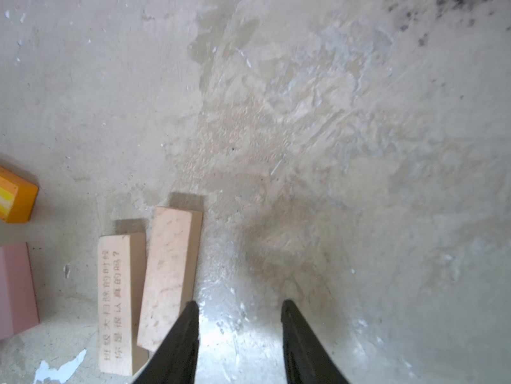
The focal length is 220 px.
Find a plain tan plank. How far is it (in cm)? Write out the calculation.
Position in the image: (176, 224)
Endpoints: (145, 277), (194, 283)
Apparent size = sqrt((194 - 145)**2 + (283 - 277)**2) = 49 px
True size ~ 2.8 cm
Distance = focal length * true size / apparent size = 220 * 2.8 / 49 = 12.6 cm
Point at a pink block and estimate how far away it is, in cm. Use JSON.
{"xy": [3, 266], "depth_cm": 15.5}
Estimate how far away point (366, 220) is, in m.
0.11
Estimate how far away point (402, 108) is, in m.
0.11
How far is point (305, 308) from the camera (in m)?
0.12
